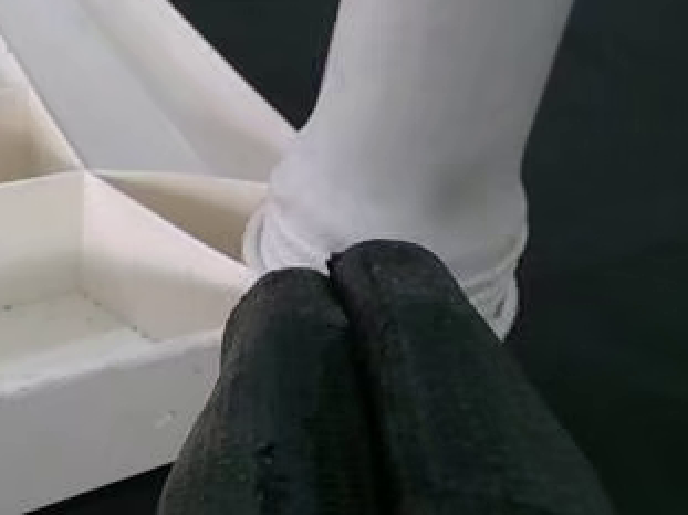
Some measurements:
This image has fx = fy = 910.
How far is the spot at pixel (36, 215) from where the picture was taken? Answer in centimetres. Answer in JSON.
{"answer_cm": 18.3}
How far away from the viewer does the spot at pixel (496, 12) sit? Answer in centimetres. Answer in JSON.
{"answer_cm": 12.8}
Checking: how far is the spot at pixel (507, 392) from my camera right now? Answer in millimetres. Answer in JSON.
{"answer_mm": 70}
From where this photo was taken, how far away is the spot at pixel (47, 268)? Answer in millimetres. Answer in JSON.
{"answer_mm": 192}
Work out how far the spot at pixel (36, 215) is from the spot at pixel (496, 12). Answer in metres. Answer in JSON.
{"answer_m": 0.105}
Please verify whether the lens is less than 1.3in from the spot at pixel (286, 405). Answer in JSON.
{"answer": false}
